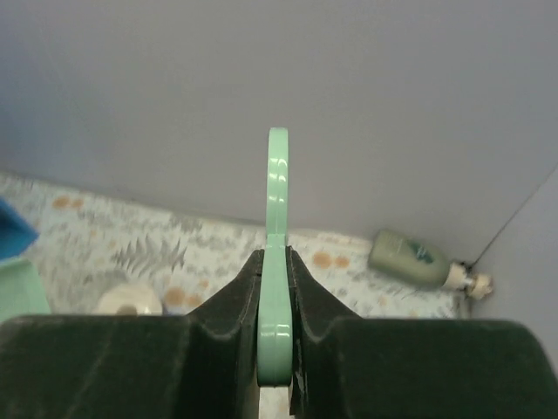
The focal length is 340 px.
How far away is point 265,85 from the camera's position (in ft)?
1.649

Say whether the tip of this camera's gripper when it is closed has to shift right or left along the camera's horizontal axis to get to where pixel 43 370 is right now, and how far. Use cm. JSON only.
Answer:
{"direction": "left", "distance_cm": 2.0}

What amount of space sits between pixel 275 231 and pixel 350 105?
0.398m

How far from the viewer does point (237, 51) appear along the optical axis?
0.473m

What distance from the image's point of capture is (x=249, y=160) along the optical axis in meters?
0.623

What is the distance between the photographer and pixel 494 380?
0.101ft

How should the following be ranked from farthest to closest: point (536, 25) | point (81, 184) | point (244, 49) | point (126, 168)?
point (81, 184)
point (126, 168)
point (244, 49)
point (536, 25)

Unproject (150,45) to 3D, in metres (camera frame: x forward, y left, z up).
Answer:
(0.497, 0.189, 0.245)

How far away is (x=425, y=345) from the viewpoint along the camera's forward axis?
3.3 centimetres

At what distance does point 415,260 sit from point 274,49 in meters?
0.427

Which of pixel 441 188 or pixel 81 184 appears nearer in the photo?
pixel 441 188

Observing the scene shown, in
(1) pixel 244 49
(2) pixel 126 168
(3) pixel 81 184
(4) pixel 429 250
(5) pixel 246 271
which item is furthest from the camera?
(3) pixel 81 184

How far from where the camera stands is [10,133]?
2.400ft

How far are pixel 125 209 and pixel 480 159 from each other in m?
0.705

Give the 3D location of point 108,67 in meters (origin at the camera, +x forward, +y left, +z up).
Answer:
(0.543, 0.274, 0.233)

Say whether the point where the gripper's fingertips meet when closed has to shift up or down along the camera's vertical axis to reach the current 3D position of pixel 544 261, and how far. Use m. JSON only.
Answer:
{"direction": "down", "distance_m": 0.046}

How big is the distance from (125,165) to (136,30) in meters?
0.307

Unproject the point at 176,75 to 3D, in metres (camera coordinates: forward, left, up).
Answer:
(0.525, 0.158, 0.212)

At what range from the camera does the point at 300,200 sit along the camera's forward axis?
0.672 meters

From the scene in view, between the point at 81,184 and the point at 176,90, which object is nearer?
the point at 176,90

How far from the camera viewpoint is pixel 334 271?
0.672m

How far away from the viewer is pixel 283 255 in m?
0.124

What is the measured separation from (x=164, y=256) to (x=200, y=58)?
15.39 inches

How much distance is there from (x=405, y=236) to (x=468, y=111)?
27.7 centimetres

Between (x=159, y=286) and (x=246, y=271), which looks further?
(x=159, y=286)

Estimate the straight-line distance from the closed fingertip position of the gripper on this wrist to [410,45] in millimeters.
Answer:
381

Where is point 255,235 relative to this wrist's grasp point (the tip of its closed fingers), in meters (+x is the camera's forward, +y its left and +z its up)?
(0.579, 0.048, -0.027)
